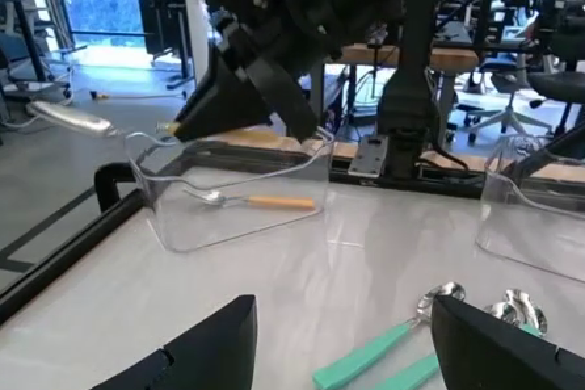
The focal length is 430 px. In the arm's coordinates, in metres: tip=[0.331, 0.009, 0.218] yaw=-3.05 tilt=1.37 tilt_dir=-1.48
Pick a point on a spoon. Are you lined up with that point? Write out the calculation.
Spoon: pixel (332, 376)
Spot straight below the gripper: below the picture
Gap right in the picture ≈ 0.016 m
Gap up in the picture ≈ 0.156 m
Picture right, in the arm's axes = (cos(yaw), sin(yaw)) = (cos(-3.05), sin(-3.05)) = (-0.996, -0.091)
Picture up, in the arm's axes = (-sin(yaw), cos(yaw)) = (0.091, -0.996)
Move = gap right × picture right + gap up × picture up = 0.016 × (-0.996, -0.091) + 0.156 × (0.091, -0.996) = (-0.002, -0.157) m
Target = tip + move = (0.331, 0.009) + (-0.002, -0.157) = (0.329, -0.148) m
Distance to move = √((-0.002)² + (-0.157)²) = 0.157 m
Lined up (within 0.02 m)? 0.157 ≥ 0.02, so no
